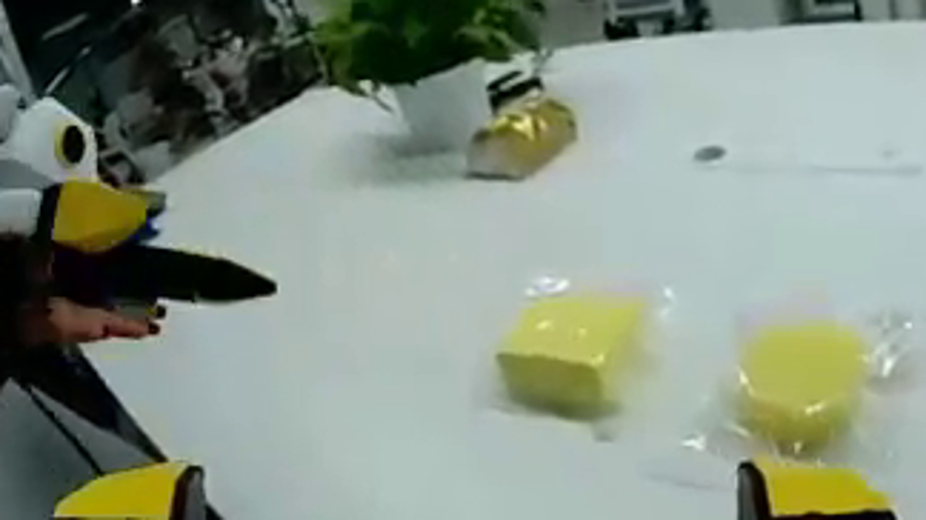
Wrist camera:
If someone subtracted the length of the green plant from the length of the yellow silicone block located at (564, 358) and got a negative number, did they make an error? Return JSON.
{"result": "no"}

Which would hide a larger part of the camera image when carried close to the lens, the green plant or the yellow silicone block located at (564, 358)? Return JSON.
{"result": "the green plant"}

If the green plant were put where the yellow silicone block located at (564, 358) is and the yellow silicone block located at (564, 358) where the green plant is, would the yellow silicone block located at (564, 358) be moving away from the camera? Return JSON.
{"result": "yes"}

